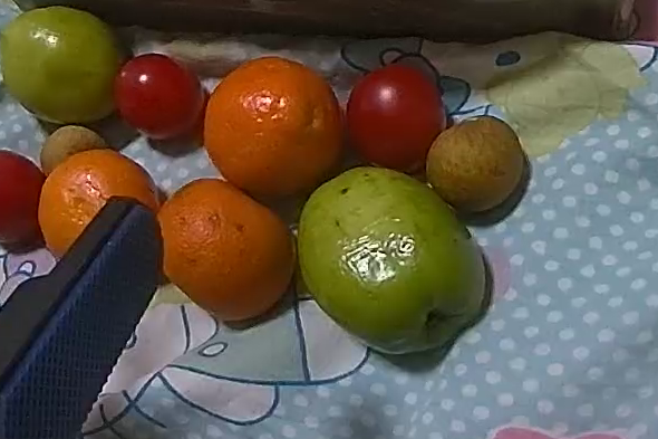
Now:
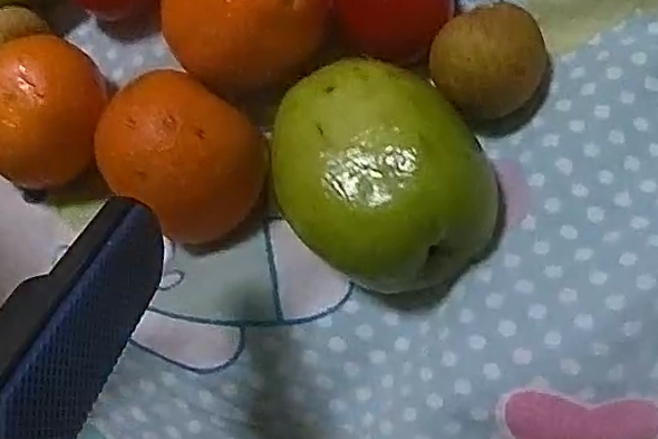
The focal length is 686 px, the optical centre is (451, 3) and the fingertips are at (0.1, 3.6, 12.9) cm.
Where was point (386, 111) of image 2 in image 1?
[390, 206]
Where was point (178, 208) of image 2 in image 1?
[222, 290]
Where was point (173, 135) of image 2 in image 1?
[218, 230]
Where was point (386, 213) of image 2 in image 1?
[391, 286]
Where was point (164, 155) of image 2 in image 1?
[210, 247]
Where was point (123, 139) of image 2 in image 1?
[176, 234]
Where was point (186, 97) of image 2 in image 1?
[227, 199]
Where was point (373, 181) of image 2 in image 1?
[379, 261]
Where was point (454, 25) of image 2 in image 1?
[444, 137]
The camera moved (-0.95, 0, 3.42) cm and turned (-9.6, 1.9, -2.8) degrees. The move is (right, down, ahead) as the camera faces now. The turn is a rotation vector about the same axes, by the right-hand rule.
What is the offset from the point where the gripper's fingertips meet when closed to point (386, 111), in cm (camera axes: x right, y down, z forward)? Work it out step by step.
In image 1: (390, 206)
Lens distortion: too large to triangulate
Depth by eye ≈ 13.2 cm
Right of the camera = (x - centre x) × depth / focal length = (386 - 451) × 13.2 / 686 = -1.3 cm
Down from the camera = (y - centre y) × depth / focal length = (111 - 3) × 13.2 / 686 = 2.1 cm
Offset = (right, down, depth) - fingertips = (-1.3, 2.1, 13.2) - (0.1, 3.6, 12.9) = (-1.4, -1.5, 0.3) cm
Between the fingers? maybe
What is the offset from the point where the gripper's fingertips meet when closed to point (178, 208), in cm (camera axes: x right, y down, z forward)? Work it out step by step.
In image 1: (222, 290)
Lens distortion: too large to triangulate
Depth by eye ≈ 13.4 cm
Right of the camera ≈ -5.8 cm
Down from the camera ≈ 4.4 cm
Offset = (right, down, depth) - fingertips = (-5.8, 4.4, 13.4) - (0.1, 3.6, 12.9) = (-5.9, 0.8, 0.5) cm
Between the fingers? no
